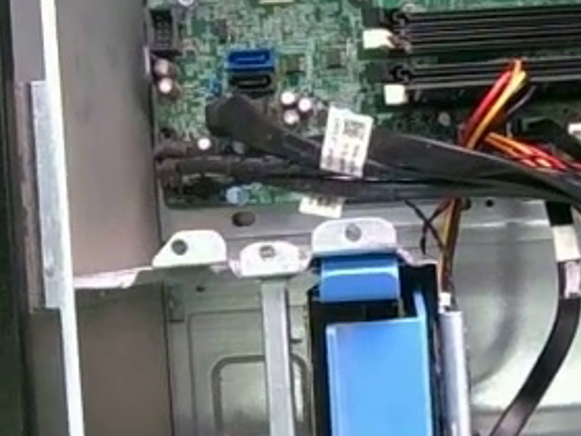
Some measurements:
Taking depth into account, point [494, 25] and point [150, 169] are 13.9 centimetres apart.
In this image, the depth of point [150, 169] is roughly 31.6 centimetres.
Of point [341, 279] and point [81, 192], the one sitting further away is point [81, 192].
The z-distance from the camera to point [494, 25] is 30.0 centimetres.
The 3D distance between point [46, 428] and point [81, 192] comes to 9.3 centimetres.
